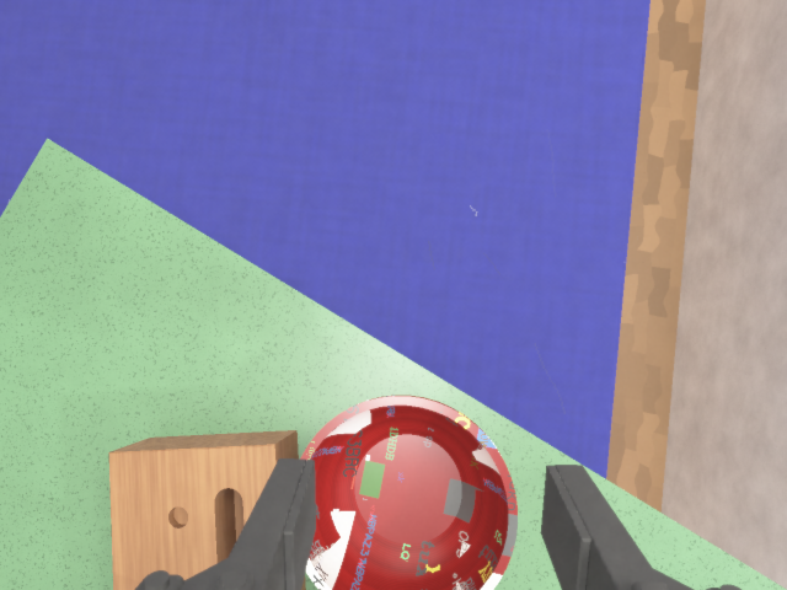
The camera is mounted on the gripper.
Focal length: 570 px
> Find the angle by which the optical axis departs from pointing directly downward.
7°
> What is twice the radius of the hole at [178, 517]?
0.8cm
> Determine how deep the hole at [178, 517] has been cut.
0.4cm
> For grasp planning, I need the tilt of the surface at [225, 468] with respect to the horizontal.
0°
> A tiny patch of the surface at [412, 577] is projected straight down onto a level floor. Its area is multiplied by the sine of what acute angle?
38°
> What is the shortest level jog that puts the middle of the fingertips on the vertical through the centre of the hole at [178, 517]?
10.5cm
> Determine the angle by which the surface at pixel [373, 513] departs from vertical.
90°
